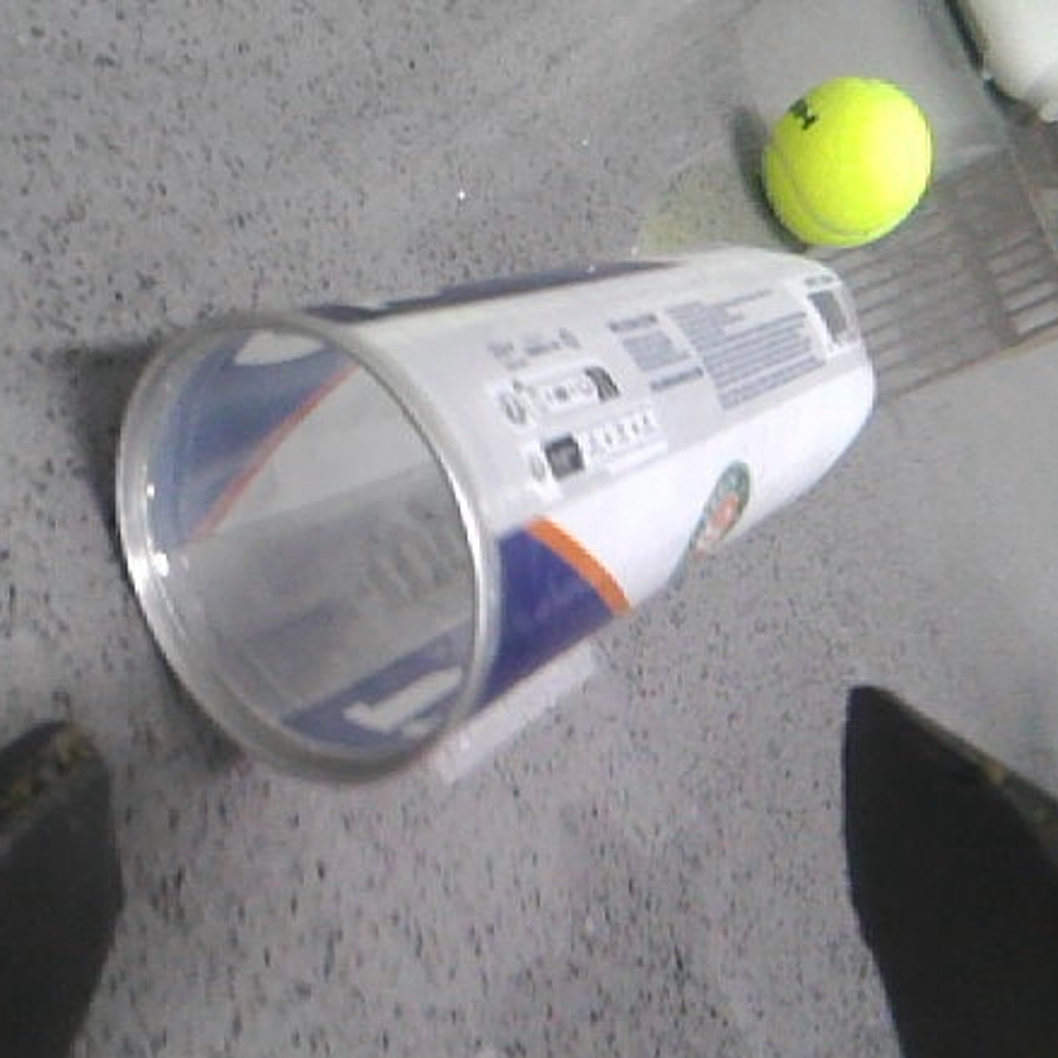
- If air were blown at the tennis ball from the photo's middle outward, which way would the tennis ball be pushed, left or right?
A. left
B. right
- B.
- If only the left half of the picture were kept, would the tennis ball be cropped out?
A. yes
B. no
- A.
